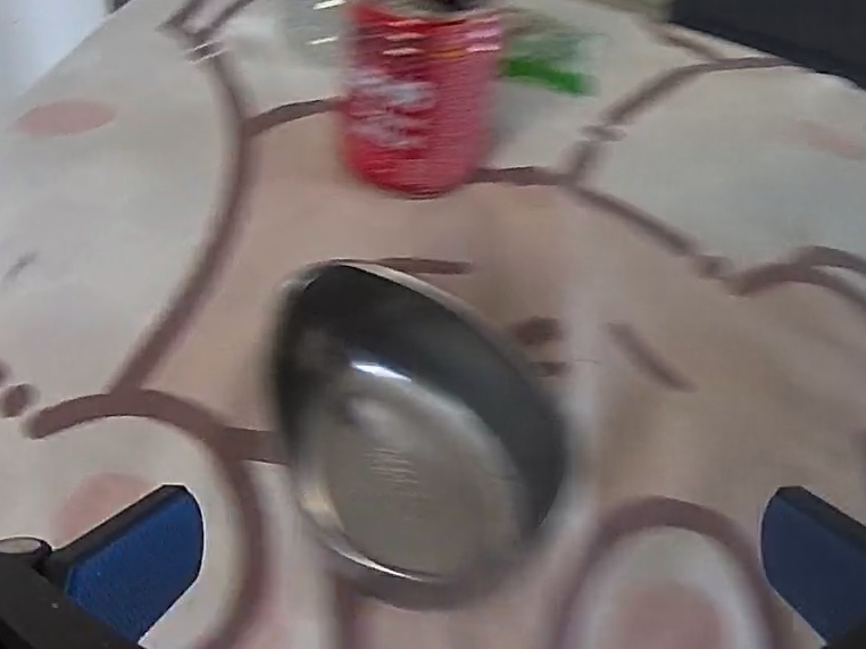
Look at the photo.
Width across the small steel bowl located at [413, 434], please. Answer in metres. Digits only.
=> 0.095
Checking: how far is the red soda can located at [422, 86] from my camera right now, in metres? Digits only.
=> 0.329
